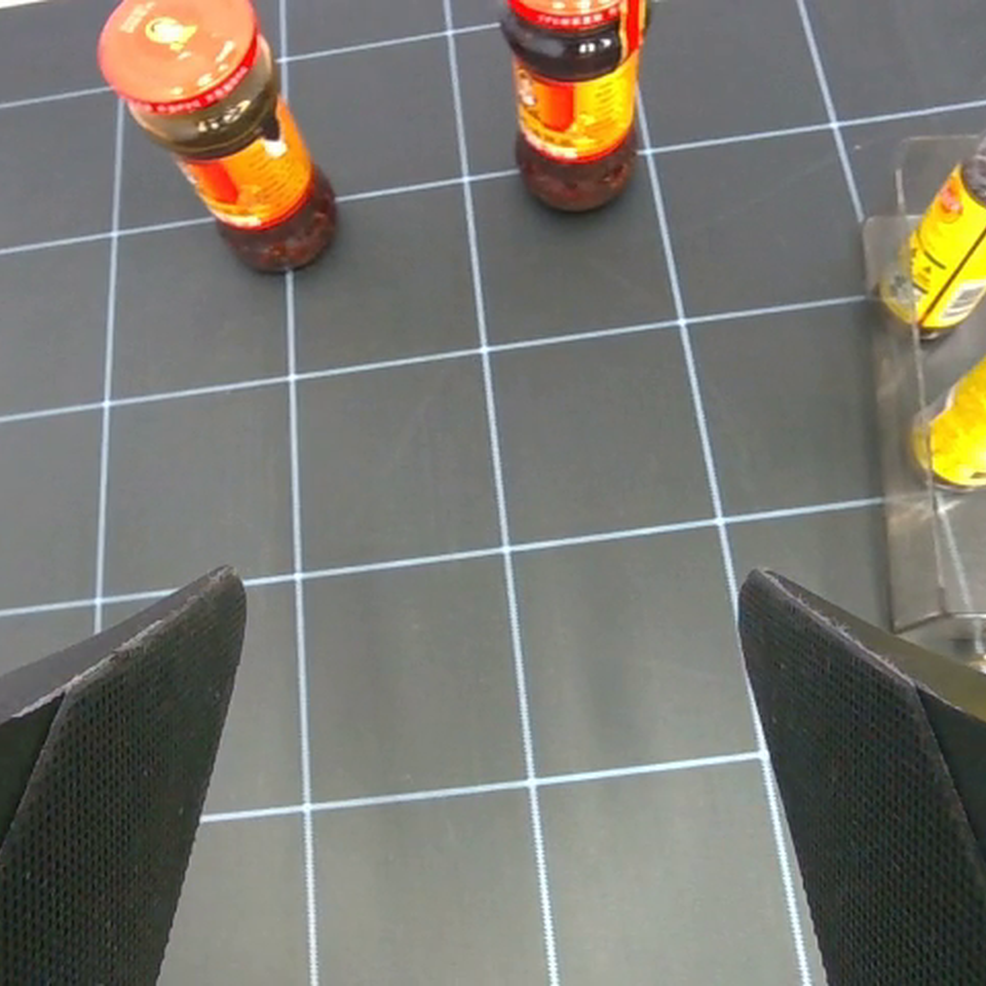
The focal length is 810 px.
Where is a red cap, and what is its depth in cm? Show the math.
Position in the image: (171, 56)
Edges: (99, 57), (253, 57)
Span in pixels = 253 - 99 = 154 px
True span ~ 6.4 cm
Distance = focal length * true span / span in pixels = 810 * 6.4 / 154 = 33.7 cm
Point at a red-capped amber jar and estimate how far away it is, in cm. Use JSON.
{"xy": [574, 46], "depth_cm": 33.0}
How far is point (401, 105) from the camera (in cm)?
47.3
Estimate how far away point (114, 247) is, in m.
0.462
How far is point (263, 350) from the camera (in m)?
0.434
